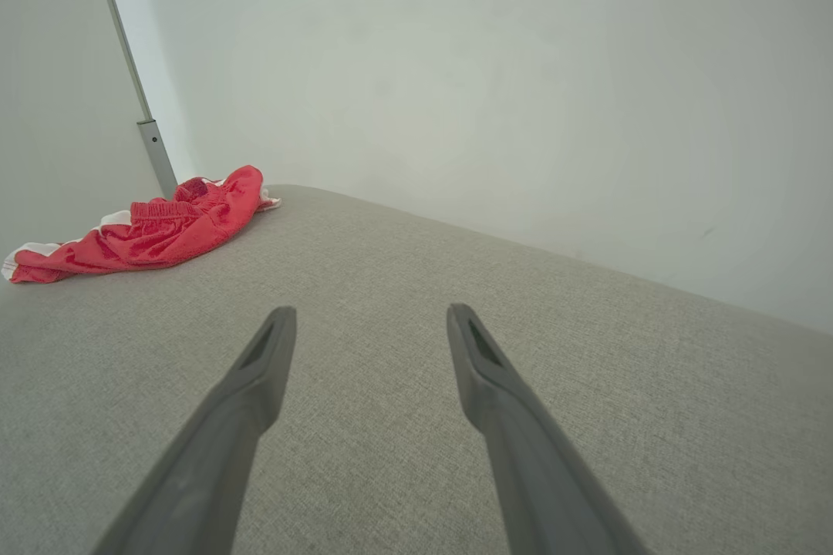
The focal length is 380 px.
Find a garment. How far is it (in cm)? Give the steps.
Position in the image: (158, 233)
Opposite edges: (30, 281), (264, 190)
Span in the image = sqrt((264 - 30)**2 + (281 - 190)**2) = 251 px
Physical span ~ 25.9 cm
Depth = focal length * physical span / span in the image = 380 * 25.9 / 251 = 39.2 cm
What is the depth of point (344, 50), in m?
0.59
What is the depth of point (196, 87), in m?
0.87
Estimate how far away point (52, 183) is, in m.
0.85
